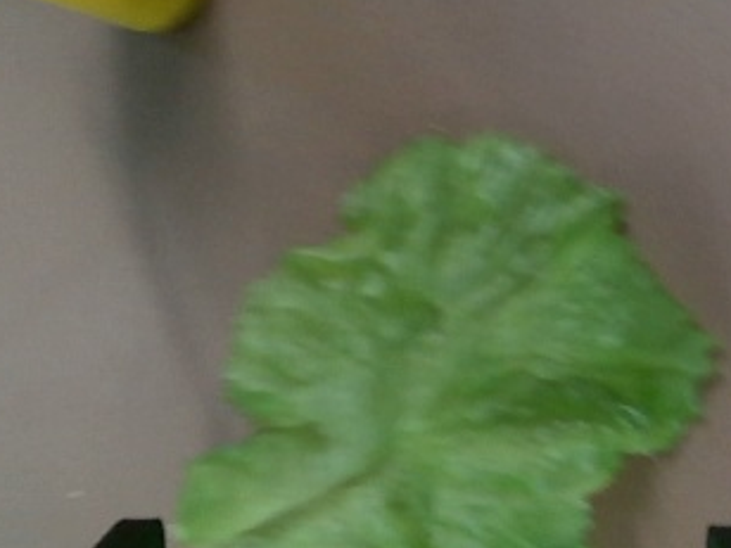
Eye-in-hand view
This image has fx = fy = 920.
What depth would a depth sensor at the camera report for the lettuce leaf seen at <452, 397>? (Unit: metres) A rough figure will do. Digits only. 0.23
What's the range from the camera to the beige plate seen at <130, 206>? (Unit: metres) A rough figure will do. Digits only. can't see any beige plate
